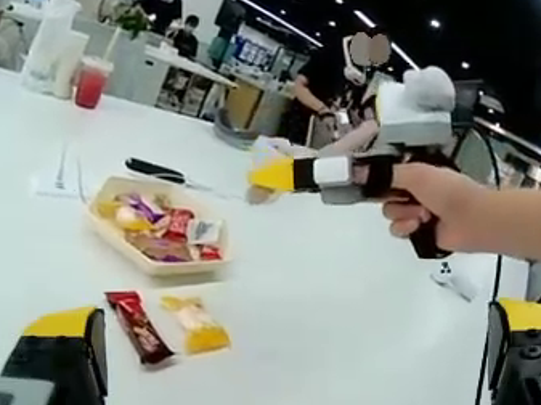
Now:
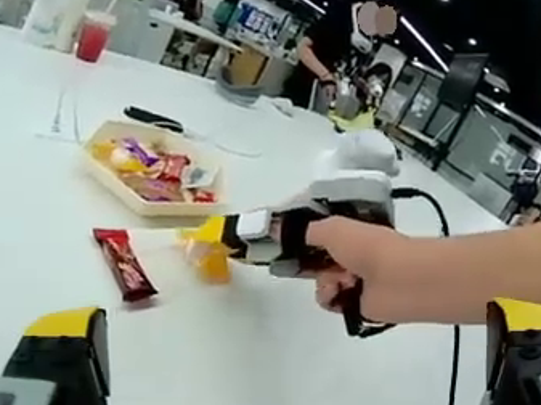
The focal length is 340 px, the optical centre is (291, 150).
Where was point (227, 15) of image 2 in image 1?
[221, 50]
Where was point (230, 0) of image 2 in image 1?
[223, 36]
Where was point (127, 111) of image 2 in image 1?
[129, 163]
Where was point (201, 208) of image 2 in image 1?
[208, 265]
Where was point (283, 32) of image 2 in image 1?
[277, 64]
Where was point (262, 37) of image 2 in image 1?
[256, 70]
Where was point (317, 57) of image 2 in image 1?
[312, 93]
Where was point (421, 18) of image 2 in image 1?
[413, 44]
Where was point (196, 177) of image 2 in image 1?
[201, 232]
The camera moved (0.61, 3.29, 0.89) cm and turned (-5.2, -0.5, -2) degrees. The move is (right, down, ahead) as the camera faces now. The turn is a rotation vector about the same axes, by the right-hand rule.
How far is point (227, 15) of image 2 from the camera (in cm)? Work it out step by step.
Match in image 1: (221, 50)
Lens distortion: too large to triangulate
Depth ≈ 397.0 cm
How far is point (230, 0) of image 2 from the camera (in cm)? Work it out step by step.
Match in image 1: (223, 36)
Lens distortion: too large to triangulate
Depth ≈ 385.4 cm
